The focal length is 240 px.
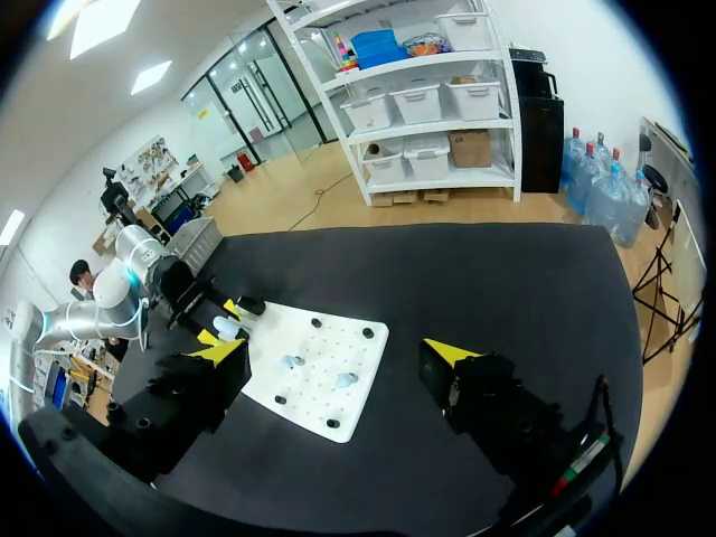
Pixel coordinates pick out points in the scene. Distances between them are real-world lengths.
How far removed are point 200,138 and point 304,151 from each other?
91.17 inches

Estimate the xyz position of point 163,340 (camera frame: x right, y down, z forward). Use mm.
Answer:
(-464, 207, 456)

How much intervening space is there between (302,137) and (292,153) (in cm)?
38.2

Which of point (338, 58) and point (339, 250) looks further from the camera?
point (338, 58)

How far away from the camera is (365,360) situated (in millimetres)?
266

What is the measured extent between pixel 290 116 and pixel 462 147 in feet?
9.353

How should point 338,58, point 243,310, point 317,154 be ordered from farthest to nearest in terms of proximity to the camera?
point 317,154, point 338,58, point 243,310

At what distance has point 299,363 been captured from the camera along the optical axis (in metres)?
0.287

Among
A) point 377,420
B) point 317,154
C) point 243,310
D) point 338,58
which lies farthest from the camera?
point 317,154

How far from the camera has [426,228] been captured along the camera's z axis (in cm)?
38.0

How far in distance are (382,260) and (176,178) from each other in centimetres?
452.7

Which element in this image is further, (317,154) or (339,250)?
(317,154)

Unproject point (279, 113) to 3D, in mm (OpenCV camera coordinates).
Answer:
(-852, -1957, 2623)

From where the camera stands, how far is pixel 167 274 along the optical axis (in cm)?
29.9

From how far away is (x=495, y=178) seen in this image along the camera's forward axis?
1.281 m

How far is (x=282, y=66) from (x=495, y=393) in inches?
151.13

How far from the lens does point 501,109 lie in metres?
1.022

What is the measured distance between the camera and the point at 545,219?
107.4cm

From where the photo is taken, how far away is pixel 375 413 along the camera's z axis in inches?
8.75

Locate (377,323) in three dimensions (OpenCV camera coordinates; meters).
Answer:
(0.044, 0.081, 0.294)

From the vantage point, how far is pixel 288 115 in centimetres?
312.1

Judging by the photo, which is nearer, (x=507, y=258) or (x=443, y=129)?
(x=507, y=258)

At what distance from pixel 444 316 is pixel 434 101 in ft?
4.291
